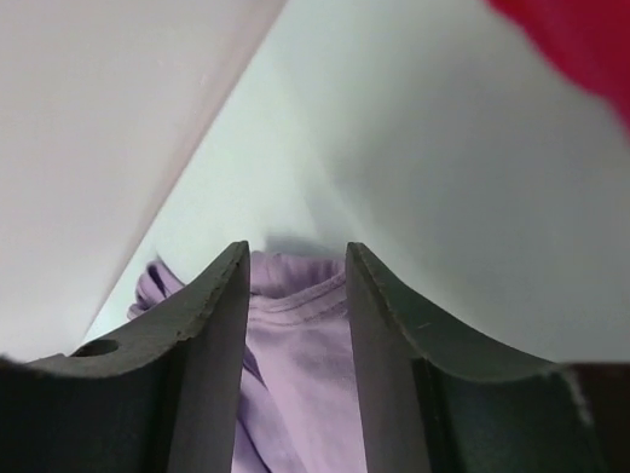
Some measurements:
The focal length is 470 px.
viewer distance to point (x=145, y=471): 6 cm
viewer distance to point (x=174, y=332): 8 cm
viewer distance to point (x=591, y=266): 13 cm
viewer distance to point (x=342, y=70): 19 cm
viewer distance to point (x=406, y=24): 17 cm
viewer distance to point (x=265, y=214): 25 cm
